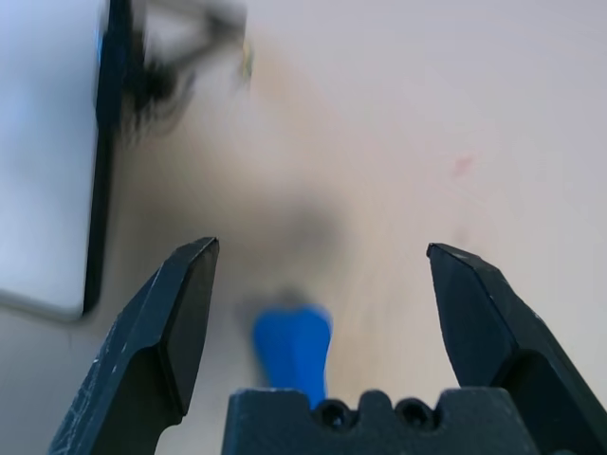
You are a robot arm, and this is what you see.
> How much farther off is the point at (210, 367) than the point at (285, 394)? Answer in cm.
7.9
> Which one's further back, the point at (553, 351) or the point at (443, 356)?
point at (443, 356)
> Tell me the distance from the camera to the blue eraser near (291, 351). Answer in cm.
14.1
